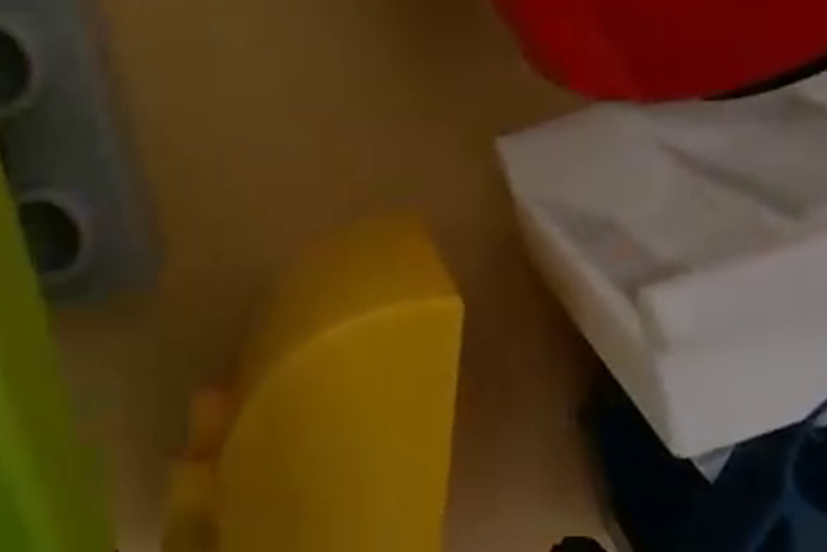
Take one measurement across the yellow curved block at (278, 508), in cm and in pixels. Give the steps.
True size: about 2.7 cm
Opposite edges: (166, 499), (444, 523)
Size in pixels = sqrt((444 - 166)^2 + (523 - 499)^2) = 279 px
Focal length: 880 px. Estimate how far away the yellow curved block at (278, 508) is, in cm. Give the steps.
Depth = focal length * true size / size in pixels = 880 * 2.7 / 279 = 8.5 cm
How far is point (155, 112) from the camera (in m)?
0.095
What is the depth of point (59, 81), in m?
0.087
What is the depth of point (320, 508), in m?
0.078
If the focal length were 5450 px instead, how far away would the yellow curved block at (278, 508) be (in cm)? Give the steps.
Depth = focal length * true size / size in pixels = 5450 * 2.7 / 279 = 52.7 cm
